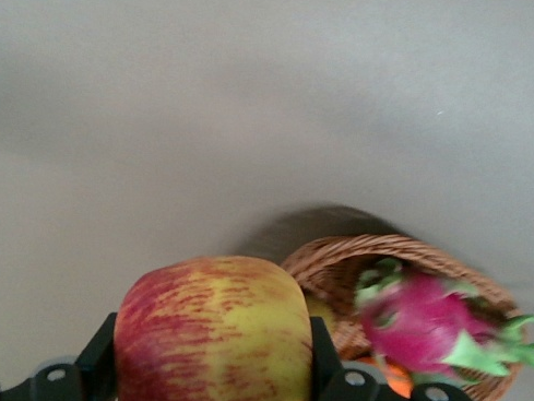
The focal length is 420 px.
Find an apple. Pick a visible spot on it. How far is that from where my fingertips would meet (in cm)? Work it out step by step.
Where the fingertips would meet: at (216, 349), depth ≈ 16.4 cm
Apple: at (213, 334), depth ≈ 10.8 cm
Forward = object depth - fingertip depth = 10.8 - 16.4 = -5.6 cm
Right of the fingertips ≈ 0.3 cm
Down from the fingertips ≈ -2.5 cm
Distance = sqrt(forward^2 + right^2 + down^2) = sqrt((-5.6)^2 + 0.3^2 + (-2.5)^2) = 6.1 cm
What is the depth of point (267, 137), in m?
0.411
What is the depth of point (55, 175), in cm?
40.1
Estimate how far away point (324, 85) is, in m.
0.396
